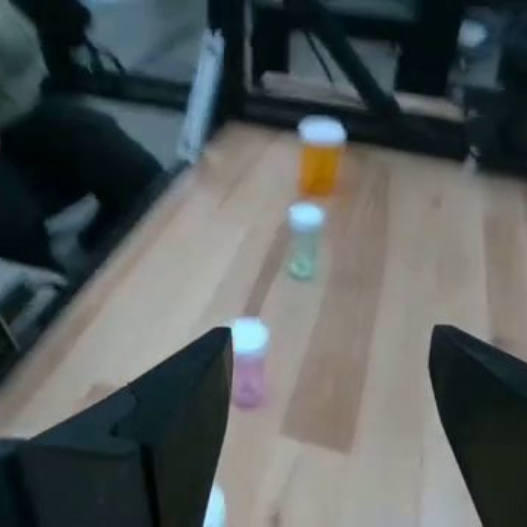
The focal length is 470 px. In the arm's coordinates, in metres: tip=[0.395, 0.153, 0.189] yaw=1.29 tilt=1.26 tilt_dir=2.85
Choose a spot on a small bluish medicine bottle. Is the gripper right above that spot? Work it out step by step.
Small bluish medicine bottle: at (306, 214)
Spot straight below the gripper: below the picture
Error right in the picture ≈ 0.007 m
Error up in the picture ≈ 0.242 m
Picture right, in the arm's axes = (cos(yaw), sin(yaw)) = (cos(1.29), sin(1.29)) = (0.277, 0.961)
Picture up, in the arm's axes = (-sin(yaw), cos(yaw)) = (-0.961, 0.277)
Move = error right · picture right + error up · picture up = 0.007 · (0.277, 0.961) + 0.242 · (-0.961, 0.277) = (-0.231, 0.074) m
Goal = tip + move = (0.395, 0.153) + (-0.231, 0.074) = (0.164, 0.227) m
Length of the move = √((-0.231)² + 0.074²) = 0.243 m
Lined up (within 0.02 m)? 0.243 ≥ 0.02, so no
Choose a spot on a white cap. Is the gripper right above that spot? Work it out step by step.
White cap: at (322, 132)
Spot straight below the gripper: below the picture
Error right in the picture ≈ 0.026 m
Error up in the picture ≈ 0.379 m
Picture right, in the arm's axes = (cos(yaw), sin(yaw)) = (cos(1.29), sin(1.29)) = (0.277, 0.961)
Picture up, in the arm's axes = (-sin(yaw), cos(yaw)) = (-0.961, 0.277)
Move = error right · picture right + error up · picture up = 0.026 · (0.277, 0.961) + 0.379 · (-0.961, 0.277) = (-0.357, 0.130) m
Goal = tip + move = (0.395, 0.153) + (-0.357, 0.130) = (0.038, 0.283) m
Length of the move = √((-0.357)² + 0.130²) = 0.380 m
Lined up (within 0.02 m)? 0.380 ≥ 0.02, so no
